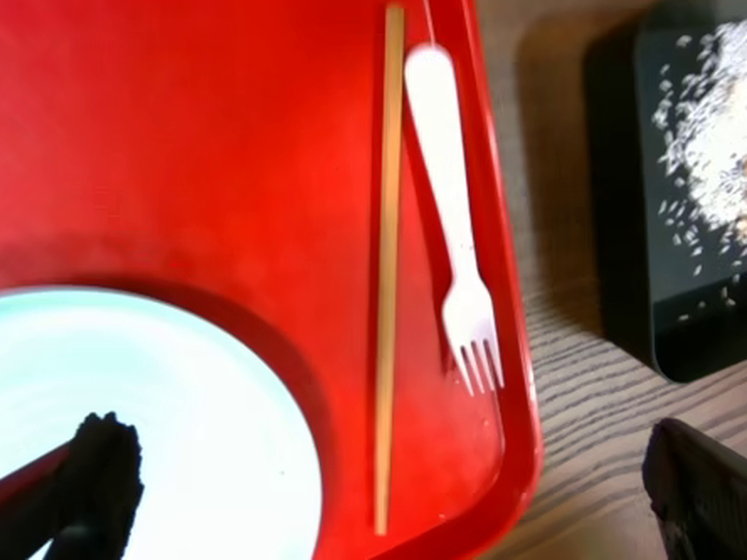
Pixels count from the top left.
how far forward must the claw go to be level with the chopstick at column 394, row 14
I need it in centimetres. Digits only. Answer: 17.9
The chopstick at column 394, row 14 relative to the end effector axis, up/down, as seen from the wrist camera (centimetres)? Digits only. Positive means up. Answer: 6.3
